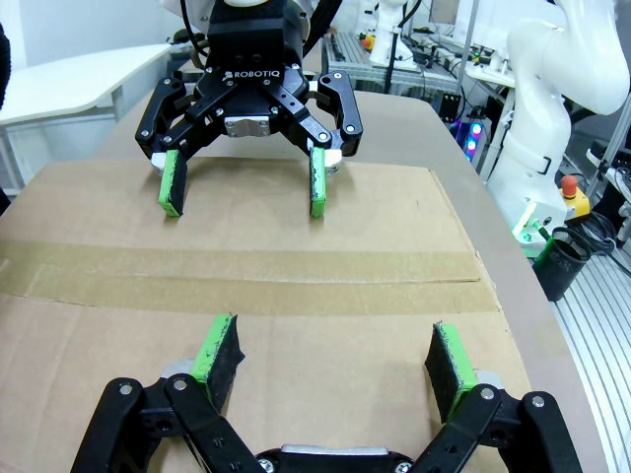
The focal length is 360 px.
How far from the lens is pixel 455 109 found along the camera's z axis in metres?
1.527

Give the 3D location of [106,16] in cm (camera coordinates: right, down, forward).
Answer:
(-120.2, -129.9, 150.7)

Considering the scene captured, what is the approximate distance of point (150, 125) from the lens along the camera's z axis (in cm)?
20.6

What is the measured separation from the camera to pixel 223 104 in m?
0.222

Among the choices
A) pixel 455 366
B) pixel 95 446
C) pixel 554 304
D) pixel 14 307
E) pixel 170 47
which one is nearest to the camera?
pixel 95 446

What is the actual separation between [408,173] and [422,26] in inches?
94.63

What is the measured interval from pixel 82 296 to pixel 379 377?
0.506 feet

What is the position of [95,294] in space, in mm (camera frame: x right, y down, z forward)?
(-117, 28, 163)

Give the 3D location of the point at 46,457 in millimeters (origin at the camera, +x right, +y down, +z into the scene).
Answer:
(-105, 84, 91)

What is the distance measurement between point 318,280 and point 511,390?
0.108 meters

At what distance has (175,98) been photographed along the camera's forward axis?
8.84 inches

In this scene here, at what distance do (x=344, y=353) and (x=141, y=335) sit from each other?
0.306 feet

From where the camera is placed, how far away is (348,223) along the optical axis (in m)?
0.217

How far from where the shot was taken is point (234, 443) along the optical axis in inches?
2.83

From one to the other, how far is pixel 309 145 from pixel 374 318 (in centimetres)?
11.3

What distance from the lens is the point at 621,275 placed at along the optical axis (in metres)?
0.551

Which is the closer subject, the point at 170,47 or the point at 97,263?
the point at 97,263

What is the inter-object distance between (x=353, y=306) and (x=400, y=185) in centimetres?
11.6

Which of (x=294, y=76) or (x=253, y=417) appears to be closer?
(x=253, y=417)

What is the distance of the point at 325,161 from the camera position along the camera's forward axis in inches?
8.27

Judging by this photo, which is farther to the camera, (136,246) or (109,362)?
(136,246)

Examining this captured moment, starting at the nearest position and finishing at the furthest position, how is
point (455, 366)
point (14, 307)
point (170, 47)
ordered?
point (455, 366), point (14, 307), point (170, 47)

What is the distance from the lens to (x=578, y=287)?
518mm
